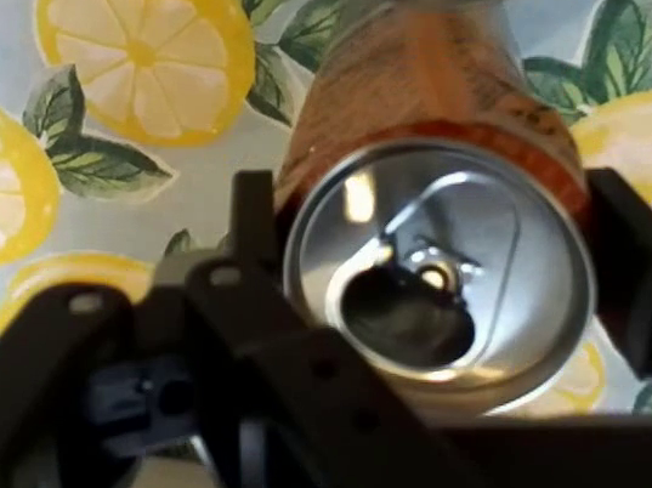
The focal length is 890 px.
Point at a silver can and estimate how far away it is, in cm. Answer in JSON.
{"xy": [437, 265], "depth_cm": 14.6}
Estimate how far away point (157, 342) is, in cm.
11.6
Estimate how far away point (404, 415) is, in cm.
8.8
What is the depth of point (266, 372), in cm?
9.4
